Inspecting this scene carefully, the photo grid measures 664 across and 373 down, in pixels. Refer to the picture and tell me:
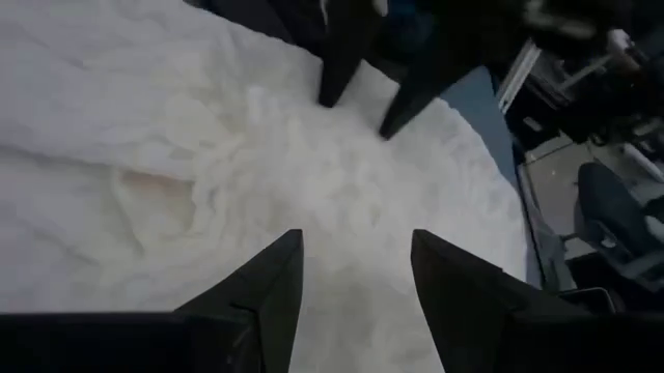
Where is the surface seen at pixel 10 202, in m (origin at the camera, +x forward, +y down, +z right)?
(0.131, 0.005, -0.127)

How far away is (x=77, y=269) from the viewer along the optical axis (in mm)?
131

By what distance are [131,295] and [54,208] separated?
0.049 m

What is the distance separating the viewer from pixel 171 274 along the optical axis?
0.144 meters

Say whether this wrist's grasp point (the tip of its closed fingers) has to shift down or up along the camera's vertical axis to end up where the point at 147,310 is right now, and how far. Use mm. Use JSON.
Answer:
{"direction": "down", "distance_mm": 29}

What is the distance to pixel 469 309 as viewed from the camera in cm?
7.1

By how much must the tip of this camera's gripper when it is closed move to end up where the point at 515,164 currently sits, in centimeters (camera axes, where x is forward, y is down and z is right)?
(32.2, -5.2, 22.3)

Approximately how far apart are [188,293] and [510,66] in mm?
566

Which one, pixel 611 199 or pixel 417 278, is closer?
pixel 417 278

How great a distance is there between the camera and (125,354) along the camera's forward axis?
1.42 inches

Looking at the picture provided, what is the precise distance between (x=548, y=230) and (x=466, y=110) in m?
2.297

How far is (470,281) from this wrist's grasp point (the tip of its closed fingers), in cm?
4.3

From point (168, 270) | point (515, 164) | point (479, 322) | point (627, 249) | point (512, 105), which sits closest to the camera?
point (479, 322)

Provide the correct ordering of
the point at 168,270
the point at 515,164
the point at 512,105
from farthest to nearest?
the point at 512,105 > the point at 515,164 > the point at 168,270

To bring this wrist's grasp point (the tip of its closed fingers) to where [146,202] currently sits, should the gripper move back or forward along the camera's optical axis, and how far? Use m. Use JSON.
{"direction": "forward", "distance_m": 0.042}

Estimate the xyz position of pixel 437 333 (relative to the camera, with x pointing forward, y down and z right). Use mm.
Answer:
(88, 38, 27)

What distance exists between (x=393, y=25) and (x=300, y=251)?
245mm

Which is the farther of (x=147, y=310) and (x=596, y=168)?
(x=596, y=168)

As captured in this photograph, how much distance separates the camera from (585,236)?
5.925 ft

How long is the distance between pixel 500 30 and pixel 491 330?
0.497ft

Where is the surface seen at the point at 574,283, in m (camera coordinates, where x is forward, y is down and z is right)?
(2.229, 0.629, 1.607)

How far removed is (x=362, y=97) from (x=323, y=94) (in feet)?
0.194

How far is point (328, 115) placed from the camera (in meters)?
0.234

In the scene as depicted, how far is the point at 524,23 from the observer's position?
0.161m

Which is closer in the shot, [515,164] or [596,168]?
[515,164]

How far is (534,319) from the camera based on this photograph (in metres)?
0.055

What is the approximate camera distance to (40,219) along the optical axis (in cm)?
13.4
